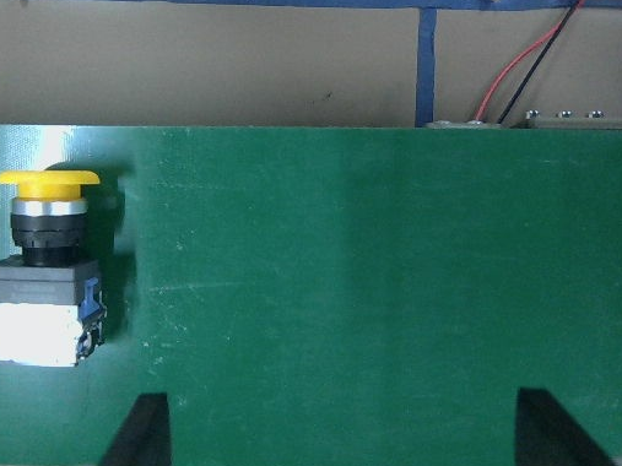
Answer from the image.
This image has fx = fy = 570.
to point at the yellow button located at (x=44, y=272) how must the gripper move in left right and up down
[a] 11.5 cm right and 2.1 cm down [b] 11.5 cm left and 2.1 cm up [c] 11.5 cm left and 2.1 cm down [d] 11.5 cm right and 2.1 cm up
b
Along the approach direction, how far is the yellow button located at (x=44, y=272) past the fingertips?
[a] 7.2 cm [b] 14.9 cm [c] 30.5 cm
a
